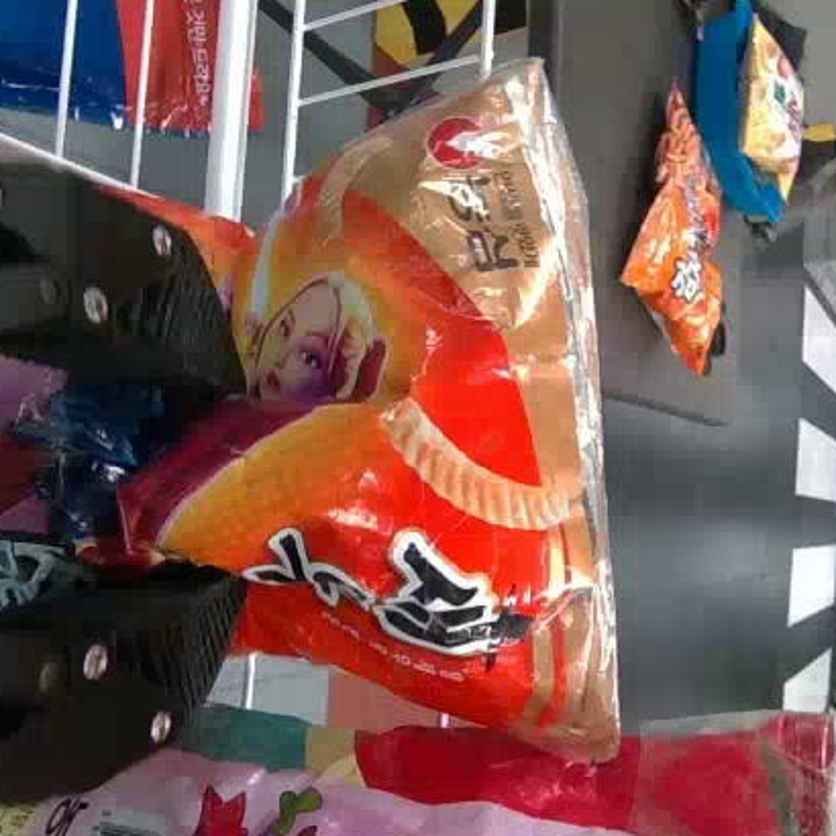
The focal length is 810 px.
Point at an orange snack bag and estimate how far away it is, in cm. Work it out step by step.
Pixel: (673, 274)
Opposite edges: (672, 92), (672, 343)
Span in pixels = 343 - 92 = 251 px
Actual span ≈ 33.1 cm
Depth = focal length · actual span / span in pixels = 810 · 33.1 / 251 = 106.8 cm
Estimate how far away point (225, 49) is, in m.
0.27
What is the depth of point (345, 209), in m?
0.17
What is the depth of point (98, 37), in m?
0.26
